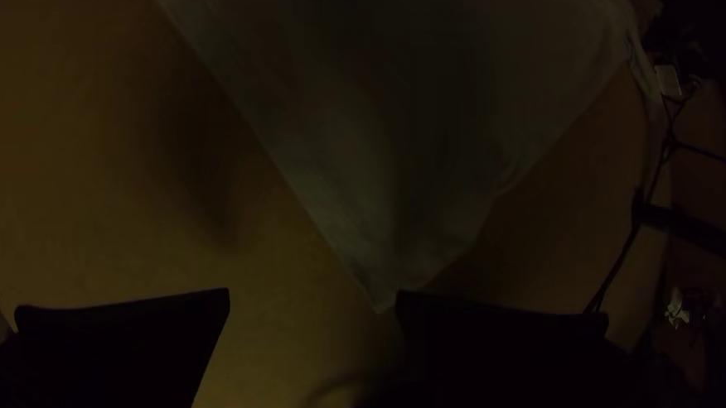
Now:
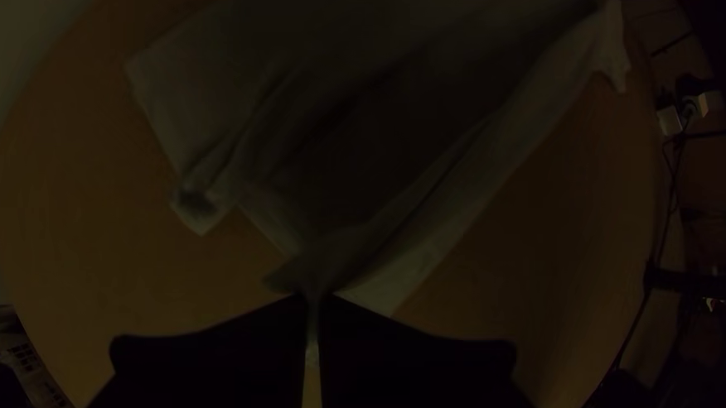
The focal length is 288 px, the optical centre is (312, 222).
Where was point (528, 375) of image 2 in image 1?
[482, 243]
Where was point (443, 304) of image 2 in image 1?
[336, 65]
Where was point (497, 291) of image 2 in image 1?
[424, 78]
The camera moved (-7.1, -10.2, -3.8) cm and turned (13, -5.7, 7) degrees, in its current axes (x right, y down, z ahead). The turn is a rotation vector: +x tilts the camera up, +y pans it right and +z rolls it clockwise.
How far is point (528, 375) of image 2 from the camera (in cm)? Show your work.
Match in image 1: (482, 243)
Lens distortion: too large to triangulate
Depth ≈ 16.8 cm
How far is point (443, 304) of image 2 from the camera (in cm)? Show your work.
Match in image 1: (336, 65)
Lens distortion: too large to triangulate
Depth ≈ 17.2 cm
